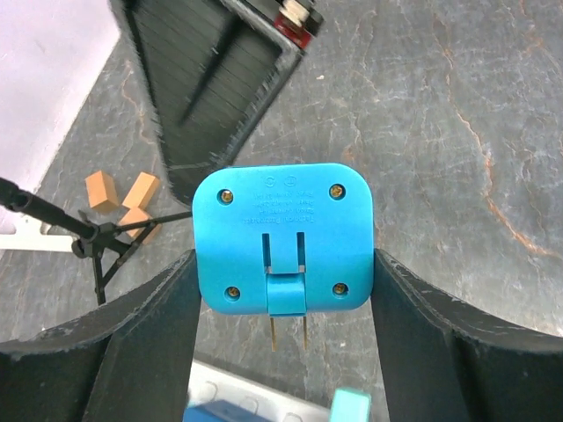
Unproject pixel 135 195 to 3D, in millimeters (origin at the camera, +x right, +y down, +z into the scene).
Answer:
(-185, -20, 486)

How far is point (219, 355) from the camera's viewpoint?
1.281 feet

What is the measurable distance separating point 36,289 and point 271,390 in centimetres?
34.2

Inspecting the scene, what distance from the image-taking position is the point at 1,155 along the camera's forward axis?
533mm

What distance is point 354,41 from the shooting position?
1.667ft

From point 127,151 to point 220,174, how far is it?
45.6cm

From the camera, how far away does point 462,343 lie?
0.220 feet

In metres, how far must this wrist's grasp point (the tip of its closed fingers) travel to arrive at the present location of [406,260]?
0.260

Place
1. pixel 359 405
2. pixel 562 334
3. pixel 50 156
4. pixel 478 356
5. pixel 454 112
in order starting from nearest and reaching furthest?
pixel 478 356, pixel 359 405, pixel 562 334, pixel 454 112, pixel 50 156

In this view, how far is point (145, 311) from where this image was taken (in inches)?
3.48

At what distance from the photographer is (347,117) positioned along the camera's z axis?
46.3cm

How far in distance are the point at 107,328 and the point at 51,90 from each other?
62.9cm

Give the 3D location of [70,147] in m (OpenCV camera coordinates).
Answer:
(-0.315, -0.095, 0.574)

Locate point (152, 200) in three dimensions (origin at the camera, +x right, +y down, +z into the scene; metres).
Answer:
(-0.165, -0.014, 0.493)

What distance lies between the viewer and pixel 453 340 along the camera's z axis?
0.071 m

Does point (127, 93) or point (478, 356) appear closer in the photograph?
point (478, 356)

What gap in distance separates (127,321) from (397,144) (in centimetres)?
39.7

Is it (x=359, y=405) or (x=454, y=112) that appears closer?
(x=359, y=405)

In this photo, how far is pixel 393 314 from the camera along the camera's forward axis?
4.35 inches

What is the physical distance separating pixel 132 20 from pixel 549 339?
145 mm

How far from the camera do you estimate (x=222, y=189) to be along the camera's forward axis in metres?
0.135

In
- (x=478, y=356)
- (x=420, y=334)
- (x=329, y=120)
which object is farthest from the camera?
(x=329, y=120)

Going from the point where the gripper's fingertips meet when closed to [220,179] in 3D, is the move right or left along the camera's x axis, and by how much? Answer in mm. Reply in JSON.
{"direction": "left", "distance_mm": 24}

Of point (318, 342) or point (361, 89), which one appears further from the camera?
point (361, 89)

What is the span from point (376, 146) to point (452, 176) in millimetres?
89

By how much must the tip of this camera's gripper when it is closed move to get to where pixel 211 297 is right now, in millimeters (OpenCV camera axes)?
(-28, 12, -11)

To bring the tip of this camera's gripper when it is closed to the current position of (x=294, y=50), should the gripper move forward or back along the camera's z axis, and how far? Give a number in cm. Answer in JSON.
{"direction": "back", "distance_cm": 2.8}
